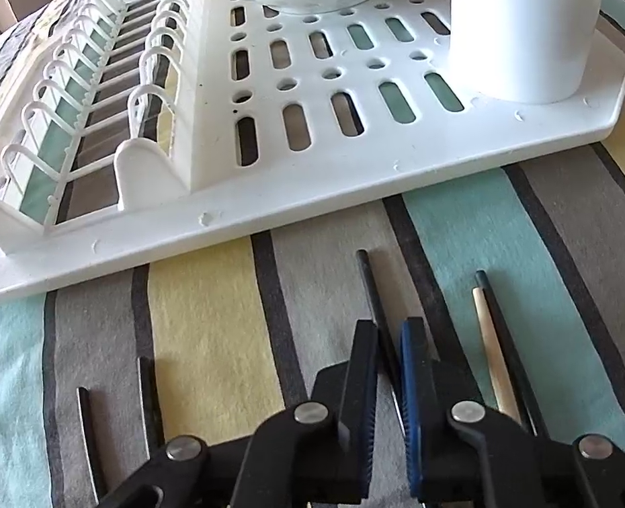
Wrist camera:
Looking at this photo, what's the depth of the white drying rack at (272, 193)? Tell me briefly.
Answer: The camera is separated from the white drying rack at (272, 193) by 150 mm.
Looking at this photo, what's the depth of the wooden chopstick at (490, 355)? Tell me briefly.
Answer: The camera is separated from the wooden chopstick at (490, 355) by 117 mm.
Looking at this photo, what's the depth of the white cup at (527, 19)? Tell me briefly.
Answer: The camera is separated from the white cup at (527, 19) by 119 mm.
Looking at this photo, what's the depth of the black chopstick at (369, 284)? Tell me briefly.
Answer: The camera is separated from the black chopstick at (369, 284) by 138 mm.
Looking at this photo, what's the depth of the point at (318, 309)? Tell me briefly.
Answer: The camera is separated from the point at (318, 309) by 137 mm.
Looking at this photo, what's the depth of the point at (575, 106)? Tell me briefly.
Answer: The camera is separated from the point at (575, 106) by 145 mm.
